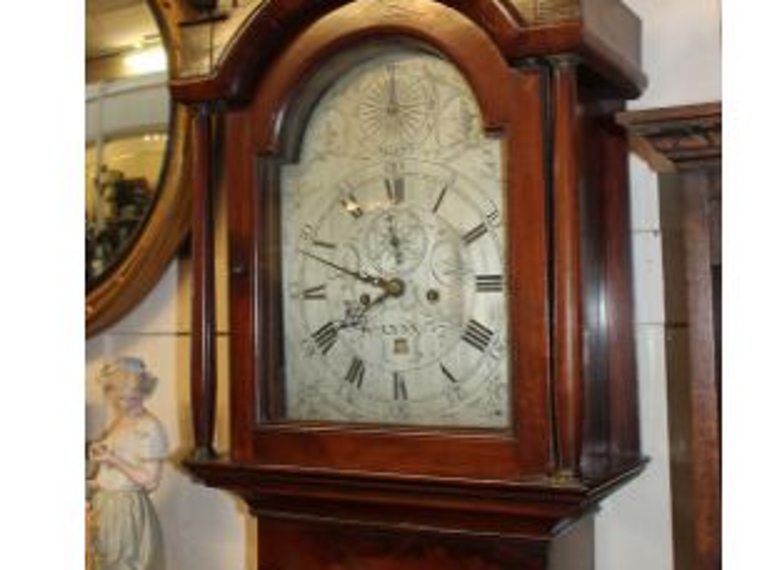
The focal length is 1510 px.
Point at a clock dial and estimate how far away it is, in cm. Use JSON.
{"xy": [395, 251], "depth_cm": 161.1}
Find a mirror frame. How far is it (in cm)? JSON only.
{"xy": [176, 166], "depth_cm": 206.0}
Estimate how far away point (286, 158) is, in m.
1.677
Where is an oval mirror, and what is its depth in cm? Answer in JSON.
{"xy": [131, 113], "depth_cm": 214.5}
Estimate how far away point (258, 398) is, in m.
1.650
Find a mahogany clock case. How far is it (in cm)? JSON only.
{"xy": [538, 206], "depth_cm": 149.7}
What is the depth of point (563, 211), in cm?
148.3
